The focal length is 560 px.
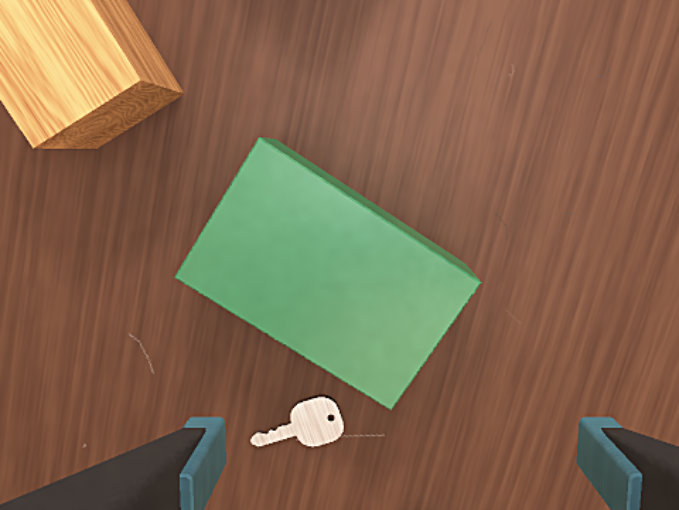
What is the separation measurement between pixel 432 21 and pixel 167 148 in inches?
5.59

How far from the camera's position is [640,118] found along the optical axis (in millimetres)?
266

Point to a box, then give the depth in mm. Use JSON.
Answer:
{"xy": [327, 272], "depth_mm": 243}

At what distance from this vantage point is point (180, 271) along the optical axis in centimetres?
24.7

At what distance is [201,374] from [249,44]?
0.170 meters

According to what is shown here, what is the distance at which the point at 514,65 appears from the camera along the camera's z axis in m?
0.265

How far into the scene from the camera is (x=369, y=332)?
0.811ft

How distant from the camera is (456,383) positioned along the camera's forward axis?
0.295 m

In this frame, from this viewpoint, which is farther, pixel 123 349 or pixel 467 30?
pixel 123 349

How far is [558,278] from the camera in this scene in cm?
28.2

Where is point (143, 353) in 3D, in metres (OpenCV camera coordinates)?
(-0.103, 0.052, 0.302)

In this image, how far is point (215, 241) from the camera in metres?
0.244

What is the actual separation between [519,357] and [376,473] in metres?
0.101

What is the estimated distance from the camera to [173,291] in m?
0.295

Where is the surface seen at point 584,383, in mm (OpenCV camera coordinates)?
(131, 68, 291)

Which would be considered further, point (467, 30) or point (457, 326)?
point (457, 326)

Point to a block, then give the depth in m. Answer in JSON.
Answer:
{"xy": [70, 68], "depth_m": 0.226}

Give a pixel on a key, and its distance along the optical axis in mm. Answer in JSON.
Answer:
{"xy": [307, 424], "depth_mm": 300}

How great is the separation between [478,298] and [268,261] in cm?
11.3
